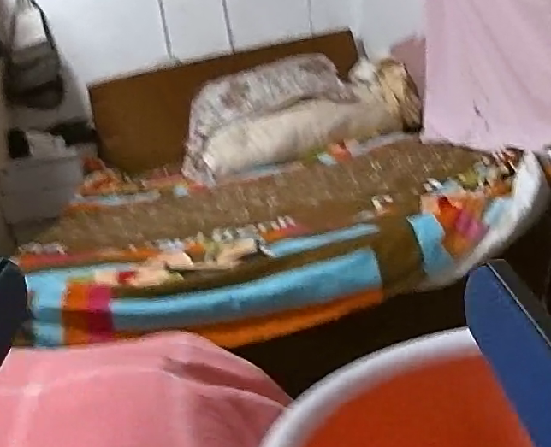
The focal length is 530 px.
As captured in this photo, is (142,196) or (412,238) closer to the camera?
(412,238)

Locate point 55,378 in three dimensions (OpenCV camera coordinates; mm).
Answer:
(-147, 114, 333)

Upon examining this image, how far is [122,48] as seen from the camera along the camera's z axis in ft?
8.10

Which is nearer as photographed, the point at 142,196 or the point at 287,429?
the point at 287,429

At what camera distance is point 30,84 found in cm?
233.9

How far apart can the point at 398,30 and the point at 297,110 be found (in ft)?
1.92

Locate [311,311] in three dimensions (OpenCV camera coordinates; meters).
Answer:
(0.051, 0.124, 0.732)

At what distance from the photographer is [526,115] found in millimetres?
1312

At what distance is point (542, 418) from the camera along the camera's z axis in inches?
3.16

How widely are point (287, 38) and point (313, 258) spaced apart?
2.00m

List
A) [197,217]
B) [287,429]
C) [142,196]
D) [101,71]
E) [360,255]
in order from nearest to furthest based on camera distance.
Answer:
1. [287,429]
2. [360,255]
3. [197,217]
4. [142,196]
5. [101,71]

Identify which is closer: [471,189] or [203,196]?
[471,189]

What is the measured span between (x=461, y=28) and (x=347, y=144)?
2.204 feet

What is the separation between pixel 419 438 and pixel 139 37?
2496 millimetres

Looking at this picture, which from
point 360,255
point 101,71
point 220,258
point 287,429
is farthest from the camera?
point 101,71

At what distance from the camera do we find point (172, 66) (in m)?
2.44

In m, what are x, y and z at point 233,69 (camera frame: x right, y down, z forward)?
(-0.203, -0.742, 2.468)

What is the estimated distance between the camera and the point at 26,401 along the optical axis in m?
0.31

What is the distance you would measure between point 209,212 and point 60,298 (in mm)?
764

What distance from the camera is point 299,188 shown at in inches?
59.84

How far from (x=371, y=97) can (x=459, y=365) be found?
187.8cm

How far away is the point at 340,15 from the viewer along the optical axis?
2.57 meters

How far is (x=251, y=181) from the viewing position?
5.806 ft
